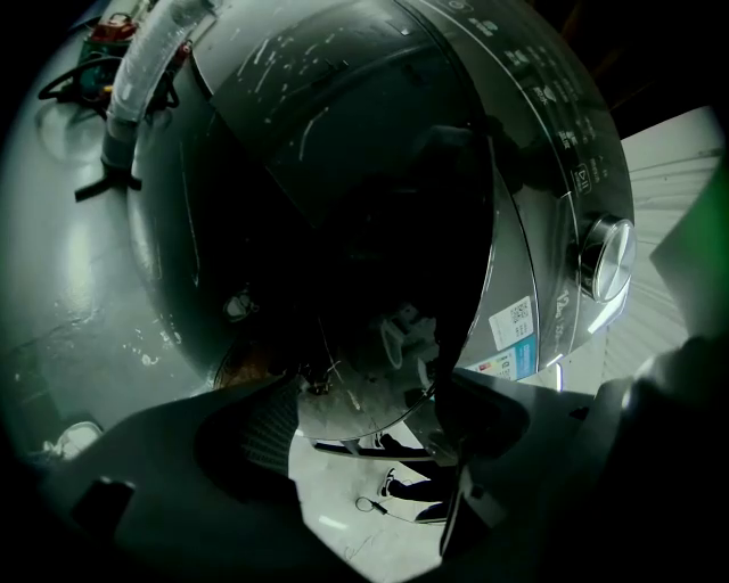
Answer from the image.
camera to the surface at column 426, row 425 distance pls
I need it in inches. Digits only. 14.5
depth from camera for the surface at column 415, row 423
I need it in inches. Digits only. 14.8
Say which is more distant from the camera: the surface at column 510, row 371 or the surface at column 505, row 251. surface at column 510, row 371
